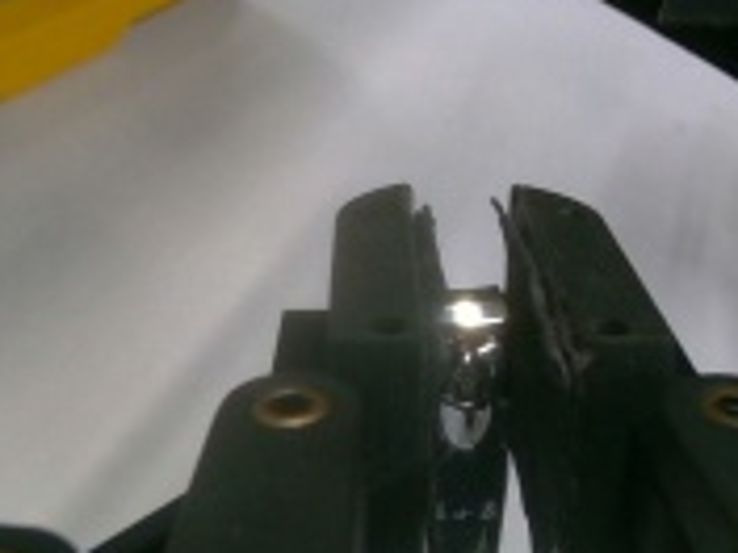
How far is point (x=90, y=219) from where the picture was taken?
About 25.1 cm
Is it point (x=77, y=391) or point (x=652, y=266) that's farther from the camera?
Point (x=652, y=266)
Please give distance of point (x=90, y=219) from point (x=664, y=148).
About 25.7 cm
Say which is more distant from the camera: point (x=664, y=148) or point (x=190, y=400).
Point (x=664, y=148)
closer to camera: point (x=85, y=345) or point (x=115, y=106)?
Point (x=85, y=345)
Distance of point (x=190, y=400) relative to point (x=77, y=391)?
About 2.7 cm
